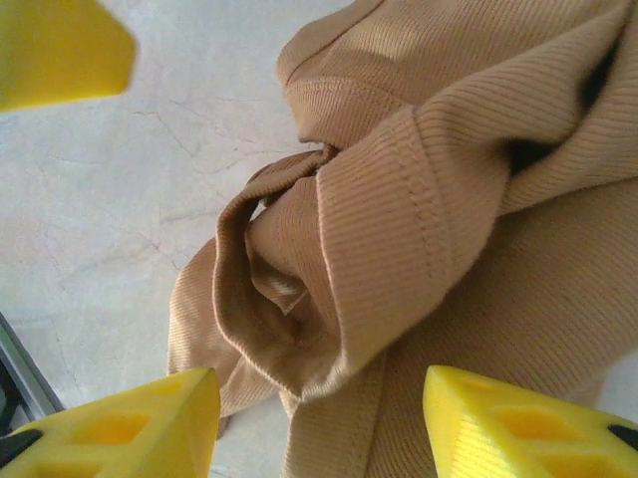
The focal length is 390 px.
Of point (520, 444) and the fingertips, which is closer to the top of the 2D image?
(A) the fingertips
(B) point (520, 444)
(A) the fingertips
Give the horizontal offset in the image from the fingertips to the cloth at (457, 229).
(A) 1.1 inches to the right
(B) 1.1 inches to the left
(A) 1.1 inches to the right
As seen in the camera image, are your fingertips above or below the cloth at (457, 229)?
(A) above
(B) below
(B) below
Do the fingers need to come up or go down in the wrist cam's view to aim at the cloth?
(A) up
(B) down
(A) up
